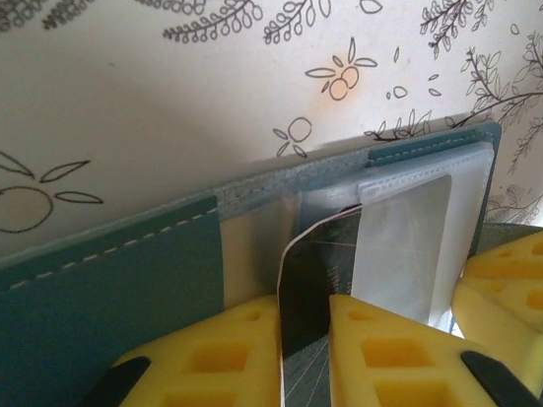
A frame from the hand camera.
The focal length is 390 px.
Prompt: To aim the TCP right at the thin leaf at x=71, y=196, is that up or down in the image?
A. up
B. down
Response: A. up

Prompt: How should I move, left or right, to get my gripper in line with the thin leaf at x=71, y=196?
A. right
B. left
Response: B. left

Prompt: How far off is the thin leaf at x=71, y=196 from whoever took this picture?
A. 6 cm
B. 3 cm
C. 4 cm
Response: A. 6 cm

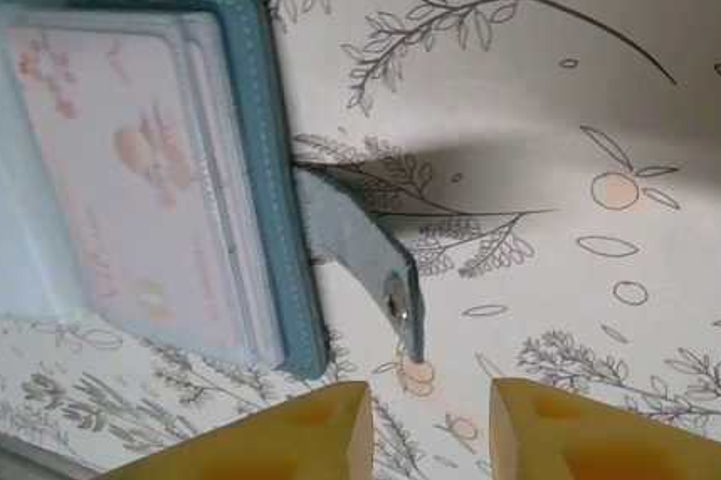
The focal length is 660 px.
Prompt: How should I move, left or right, to get my gripper in line with the wallet at x=88, y=158?
A. left
B. right
Response: A. left

Prompt: How far off is the small teal strap at x=342, y=230 from whoever took this picture?
A. 15 cm
B. 23 cm
C. 6 cm
D. 9 cm
Response: A. 15 cm

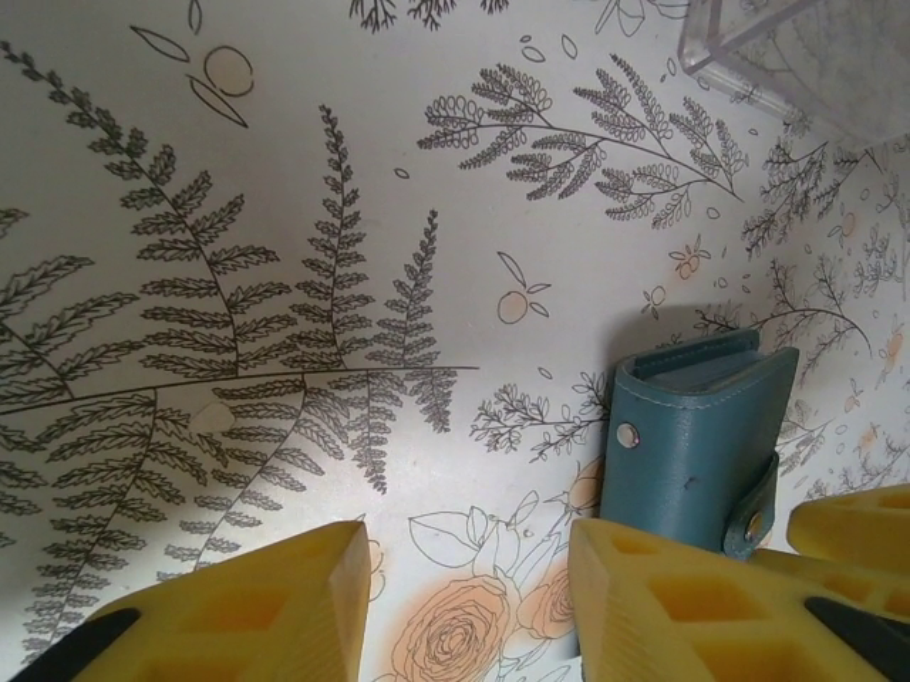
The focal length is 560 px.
Prompt: How should I move, left or right, to get my gripper in line with the card holder at x=700, y=405?
A. right
B. left
Response: A. right

Prompt: How far off is the card holder at x=700, y=405 from whoever took this picture?
A. 29 cm
B. 64 cm
C. 13 cm
Response: C. 13 cm

